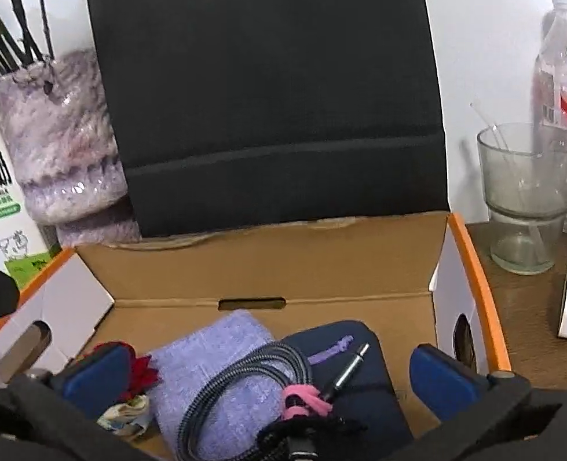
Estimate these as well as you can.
- For this image, determine the depth of the point at (542, 283). Use centimetres.
- Around 30.3 centimeters.
- What depth does the camera see the point at (560, 135) at (centimetres)?
- Maybe 31.5 centimeters.
- Estimate the distance from the camera to the point at (248, 74). Use centimetres.
- The point at (248, 74) sits about 29.5 centimeters away.
- What's the spatial distance between the point at (51, 218) and the point at (335, 235) (centimetres)?
- About 25.5 centimeters.
- Along the viewing direction, how far away is the point at (51, 218) (centimetres)?
- It's 35.6 centimeters away.
- How far from the point at (248, 74) is the point at (564, 42) (centimetres)?
- ~27.9 centimeters
- From where this photo was taken, how far away is the point at (564, 42) (centimetres)?
- It's roughly 29.4 centimeters from the lens.
